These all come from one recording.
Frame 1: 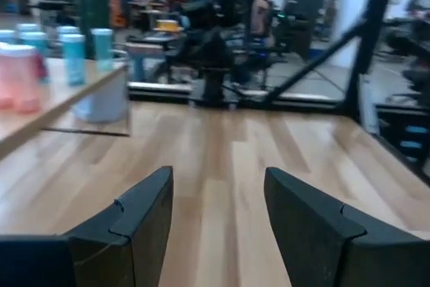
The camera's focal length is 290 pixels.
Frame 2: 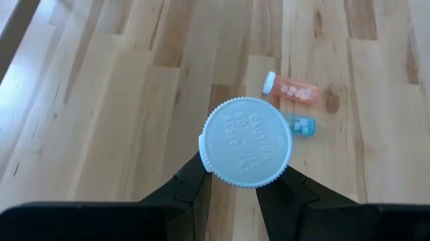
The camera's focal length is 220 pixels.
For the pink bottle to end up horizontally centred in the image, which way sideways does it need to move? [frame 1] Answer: right
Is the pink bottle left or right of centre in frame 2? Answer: right
